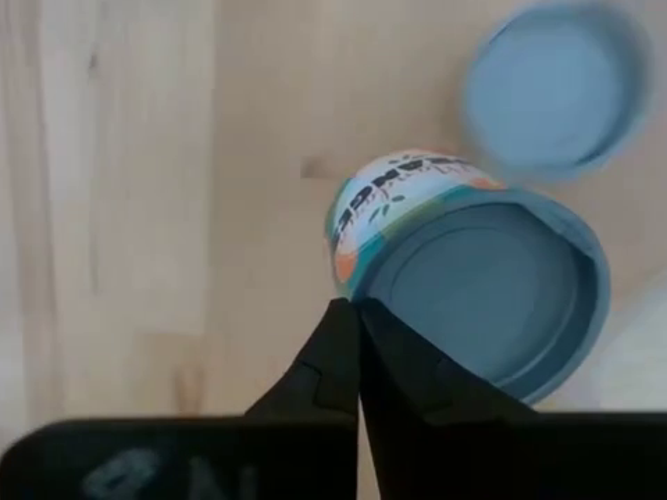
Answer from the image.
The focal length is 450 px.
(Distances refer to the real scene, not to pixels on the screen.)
[INFO] point x=527, y=228 → point x=320, y=92 length: 12.1cm
[INFO] depth of point x=22, y=224: 24.5cm
[INFO] estimated depth of point x=320, y=92: 20.5cm
[INFO] point x=570, y=221 depth value: 11.7cm
[INFO] point x=428, y=218 / point x=380, y=204 distance: 1.6cm
[INFO] sensor-to-point x=385, y=274 distance: 11.6cm
